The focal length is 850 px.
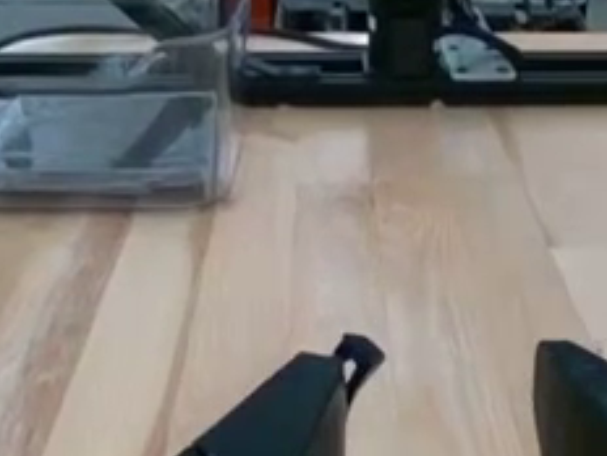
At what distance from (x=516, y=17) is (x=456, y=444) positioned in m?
1.985

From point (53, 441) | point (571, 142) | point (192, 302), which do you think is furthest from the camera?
point (571, 142)

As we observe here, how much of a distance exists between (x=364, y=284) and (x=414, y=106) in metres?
0.244

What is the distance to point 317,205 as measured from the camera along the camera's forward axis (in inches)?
20.10

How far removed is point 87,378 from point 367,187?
0.728ft

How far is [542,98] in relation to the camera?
0.632 meters

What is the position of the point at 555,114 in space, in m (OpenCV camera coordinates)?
(0.188, -0.085, 0.622)

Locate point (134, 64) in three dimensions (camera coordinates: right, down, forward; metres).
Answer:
(-0.096, -0.094, 0.496)

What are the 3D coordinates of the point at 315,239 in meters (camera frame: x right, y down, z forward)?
(0.007, 0.007, 0.474)

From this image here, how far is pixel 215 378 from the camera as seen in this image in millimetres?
375

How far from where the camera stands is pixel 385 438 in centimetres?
33.9

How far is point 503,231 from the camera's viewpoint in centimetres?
47.5

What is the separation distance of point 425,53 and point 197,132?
8.08 inches

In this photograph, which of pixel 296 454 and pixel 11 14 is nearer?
pixel 296 454

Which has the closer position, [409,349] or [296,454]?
[296,454]

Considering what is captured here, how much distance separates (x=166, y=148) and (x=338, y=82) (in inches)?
6.83

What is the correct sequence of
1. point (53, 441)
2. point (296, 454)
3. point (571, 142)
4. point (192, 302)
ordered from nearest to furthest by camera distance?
point (296, 454), point (53, 441), point (192, 302), point (571, 142)

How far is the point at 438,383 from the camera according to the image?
0.366 m

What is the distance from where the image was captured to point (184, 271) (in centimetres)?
45.0

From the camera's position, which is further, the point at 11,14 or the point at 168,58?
the point at 11,14

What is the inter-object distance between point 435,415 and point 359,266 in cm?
11.8

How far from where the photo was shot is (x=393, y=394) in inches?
14.27

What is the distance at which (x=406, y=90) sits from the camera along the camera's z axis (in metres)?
0.632
